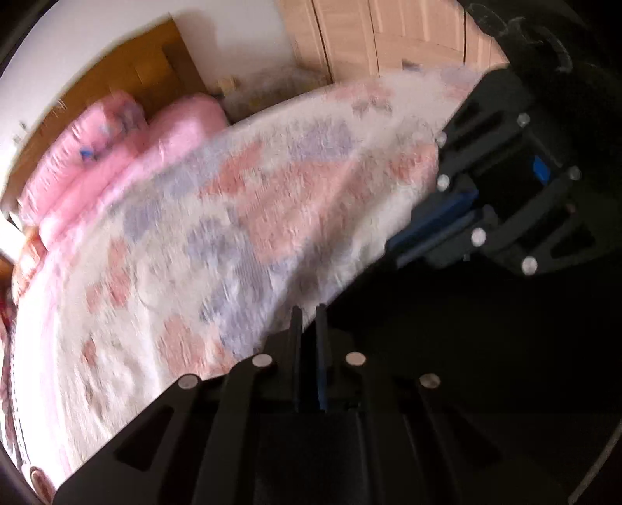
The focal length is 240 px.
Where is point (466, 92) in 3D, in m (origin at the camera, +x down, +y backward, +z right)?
(-0.263, -0.256, 0.252)

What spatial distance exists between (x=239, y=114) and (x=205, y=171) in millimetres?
969

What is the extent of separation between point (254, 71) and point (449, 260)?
5.309ft

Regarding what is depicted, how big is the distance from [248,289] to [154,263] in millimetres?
114

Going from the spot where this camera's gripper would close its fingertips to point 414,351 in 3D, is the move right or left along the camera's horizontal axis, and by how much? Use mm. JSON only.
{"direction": "right", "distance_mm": 52}

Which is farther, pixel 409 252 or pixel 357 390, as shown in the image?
pixel 409 252

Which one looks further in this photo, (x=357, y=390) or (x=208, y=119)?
(x=208, y=119)

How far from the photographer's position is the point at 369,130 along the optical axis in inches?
8.87

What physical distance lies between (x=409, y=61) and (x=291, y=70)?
2.557 ft

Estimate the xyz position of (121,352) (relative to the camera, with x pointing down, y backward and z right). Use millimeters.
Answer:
(87, -153, -170)

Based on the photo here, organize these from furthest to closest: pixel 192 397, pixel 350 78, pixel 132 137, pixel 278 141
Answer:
pixel 350 78 → pixel 132 137 → pixel 278 141 → pixel 192 397

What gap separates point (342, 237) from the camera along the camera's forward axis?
6.30 inches

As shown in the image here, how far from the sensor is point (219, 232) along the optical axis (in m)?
0.191

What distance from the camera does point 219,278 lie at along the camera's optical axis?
166mm

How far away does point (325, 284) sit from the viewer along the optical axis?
14.6 centimetres

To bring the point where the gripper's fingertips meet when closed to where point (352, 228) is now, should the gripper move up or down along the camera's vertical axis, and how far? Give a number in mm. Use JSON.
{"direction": "up", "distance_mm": 54}

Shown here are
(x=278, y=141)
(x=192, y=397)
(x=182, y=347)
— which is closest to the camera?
(x=192, y=397)

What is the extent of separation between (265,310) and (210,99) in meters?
1.198

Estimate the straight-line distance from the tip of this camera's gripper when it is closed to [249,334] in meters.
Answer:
0.039

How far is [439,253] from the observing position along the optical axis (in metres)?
0.107

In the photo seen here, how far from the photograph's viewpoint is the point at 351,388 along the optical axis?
0.067 metres

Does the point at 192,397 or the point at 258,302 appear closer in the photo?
the point at 192,397

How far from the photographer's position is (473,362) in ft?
0.300

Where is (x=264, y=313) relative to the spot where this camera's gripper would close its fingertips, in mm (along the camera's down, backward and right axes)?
(0, -11, -28)

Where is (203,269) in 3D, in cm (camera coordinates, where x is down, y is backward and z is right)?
(1.1, -17.5, -8.3)

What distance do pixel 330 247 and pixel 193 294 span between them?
107 mm

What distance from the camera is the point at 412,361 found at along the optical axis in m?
0.103
